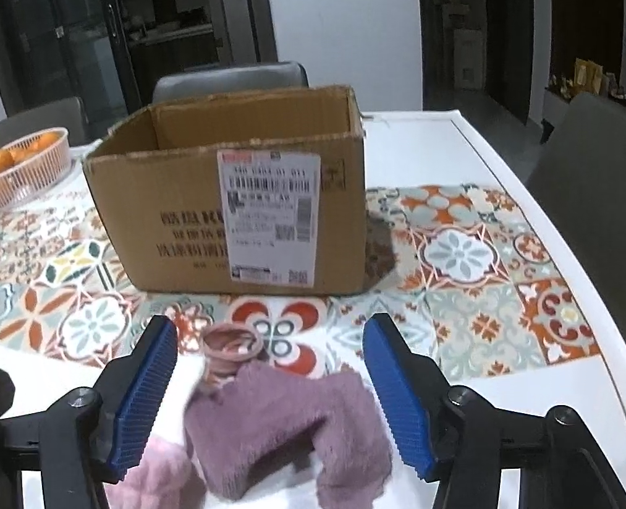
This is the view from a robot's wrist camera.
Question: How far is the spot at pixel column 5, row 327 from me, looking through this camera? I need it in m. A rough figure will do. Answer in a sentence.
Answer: The camera is separated from the spot at pixel column 5, row 327 by 0.32 m.

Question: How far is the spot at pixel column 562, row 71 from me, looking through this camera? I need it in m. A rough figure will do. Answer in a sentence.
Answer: The camera is separated from the spot at pixel column 562, row 71 by 1.90 m.

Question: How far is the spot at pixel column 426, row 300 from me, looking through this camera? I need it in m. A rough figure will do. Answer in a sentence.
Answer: The camera is separated from the spot at pixel column 426, row 300 by 0.33 m.

